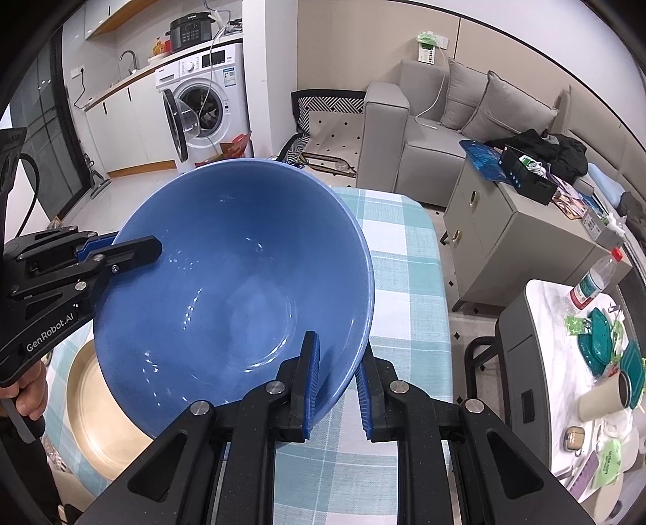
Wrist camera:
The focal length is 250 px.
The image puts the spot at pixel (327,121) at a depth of 154.4 centimeters.
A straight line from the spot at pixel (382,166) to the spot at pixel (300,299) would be 104.2 centimeters long.
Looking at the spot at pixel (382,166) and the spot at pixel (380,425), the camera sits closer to the spot at pixel (380,425).
